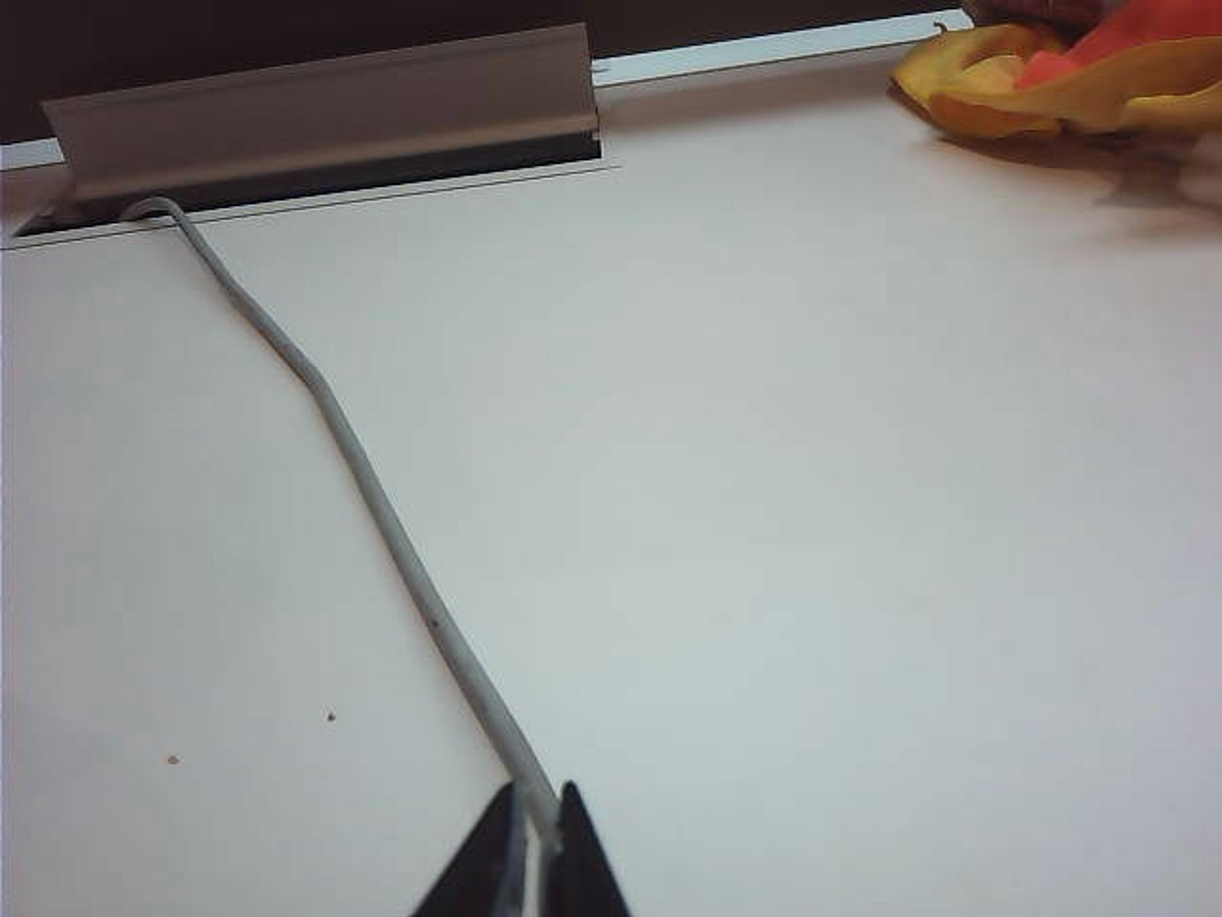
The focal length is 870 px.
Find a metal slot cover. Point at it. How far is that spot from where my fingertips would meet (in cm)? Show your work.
Where the fingertips would meet: pixel (540, 794), depth ≈ 9.6 cm
Metal slot cover: pixel (323, 107), depth ≈ 60.0 cm
Forward = object depth - fingertip depth = 60.0 - 9.6 = 50.4 cm
Right of the fingertips ≈ -19.6 cm
Down from the fingertips ≈ -27.6 cm
Total distance = √(forward² + right² + down²) = √(50.4² + (-19.6)² + (-27.6)²) = 60.7 cm
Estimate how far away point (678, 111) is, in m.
0.593
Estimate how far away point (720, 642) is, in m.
0.240
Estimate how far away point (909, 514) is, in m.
0.269
